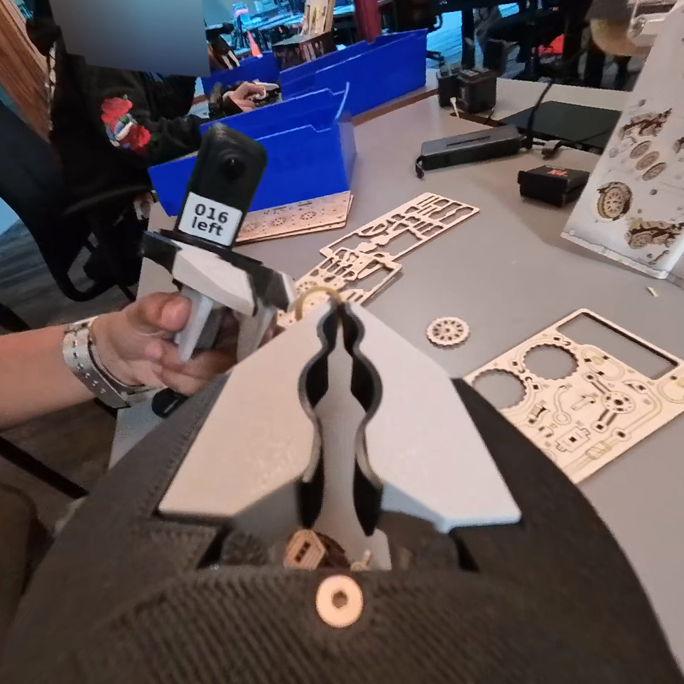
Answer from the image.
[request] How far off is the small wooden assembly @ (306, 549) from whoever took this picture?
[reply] 17.7 cm
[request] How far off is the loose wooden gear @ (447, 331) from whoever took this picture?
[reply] 30.5 cm
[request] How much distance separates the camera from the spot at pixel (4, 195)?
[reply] 95.3 cm
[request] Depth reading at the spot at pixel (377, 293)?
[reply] 36.5 cm
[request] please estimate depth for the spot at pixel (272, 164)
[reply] 52.3 cm
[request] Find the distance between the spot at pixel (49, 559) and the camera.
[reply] 5.9 cm
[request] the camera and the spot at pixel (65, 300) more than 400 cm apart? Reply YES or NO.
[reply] NO
